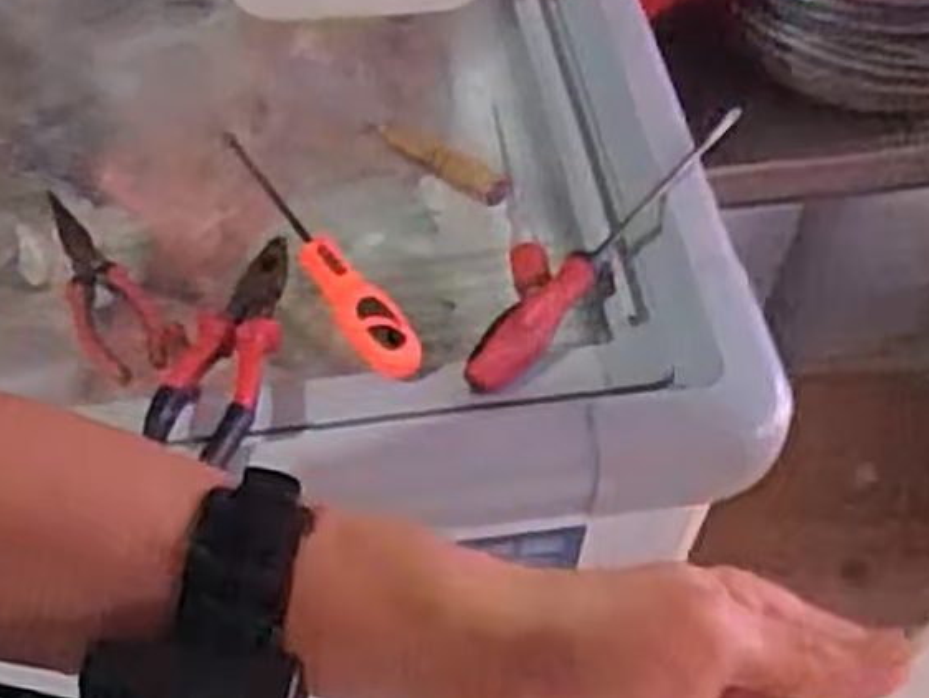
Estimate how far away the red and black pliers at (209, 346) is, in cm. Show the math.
Edges: (287, 246), (200, 454)
Physical span across the line of sight: about 13.0 cm
Apparent span = sqrt((287 - 200)^2 + (454 - 246)^2) = 225 px
Focal length: about 1310 px
Distance from the camera = focal length * physical span / apparent span = 1310 * 13.0 / 225 = 75.7 cm
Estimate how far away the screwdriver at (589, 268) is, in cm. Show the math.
Edges: (729, 109), (491, 393)
Physical span across the line of sight: about 22.6 cm
Apparent span = sqrt((729 - 491)^2 + (393 - 109)^2) = 371 px
Distance from the camera = focal length * physical span / apparent span = 1310 * 22.6 / 371 = 79.8 cm
